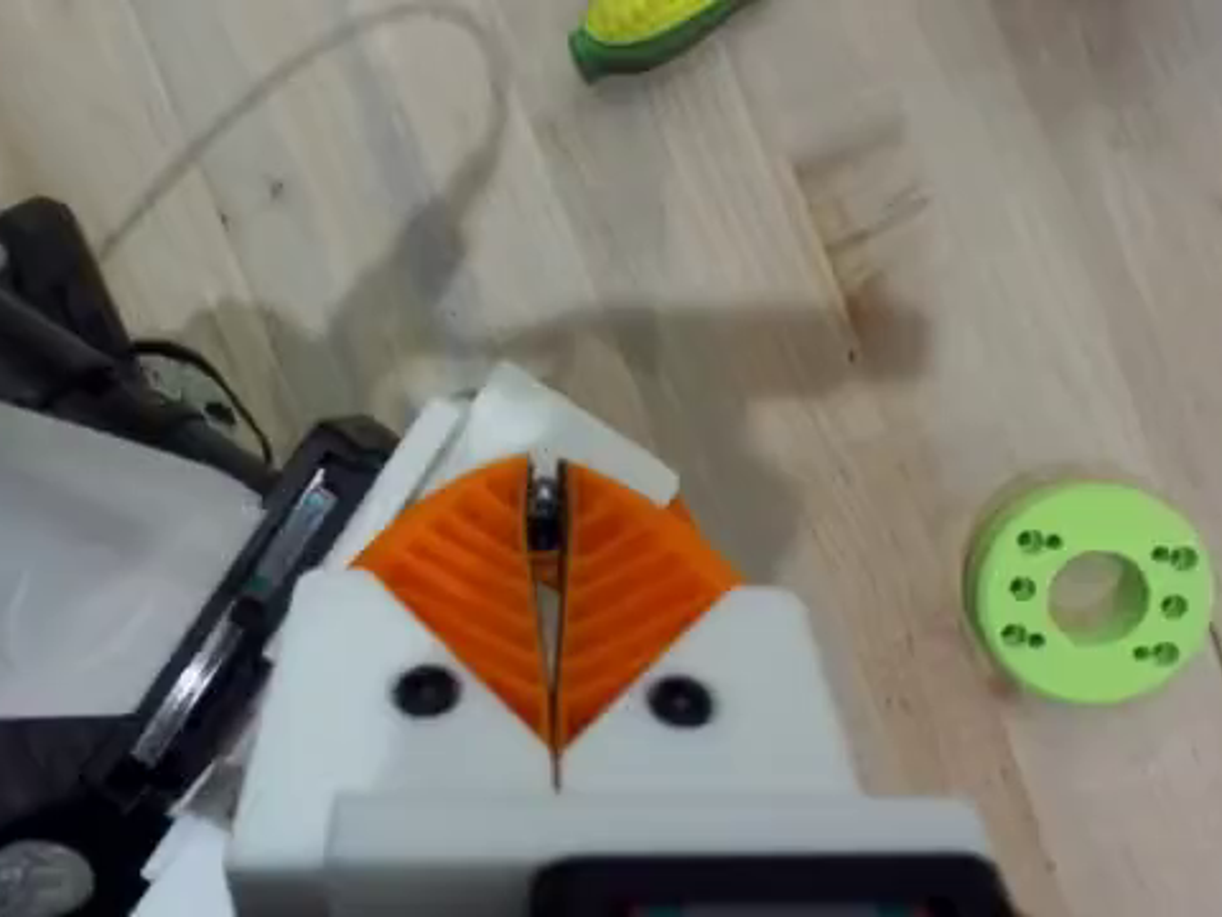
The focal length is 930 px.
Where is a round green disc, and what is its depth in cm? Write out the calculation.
Pixel: (1101, 663)
Endpoints: (1089, 482), (1089, 701)
Apparent span = 701 - 482 = 219 px
Physical span ≈ 8.8 cm
Distance from the camera = focal length · physical span / apparent span = 930 · 8.8 / 219 = 37.4 cm
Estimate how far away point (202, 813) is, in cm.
22.3
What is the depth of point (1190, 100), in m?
0.363
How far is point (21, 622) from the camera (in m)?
0.172
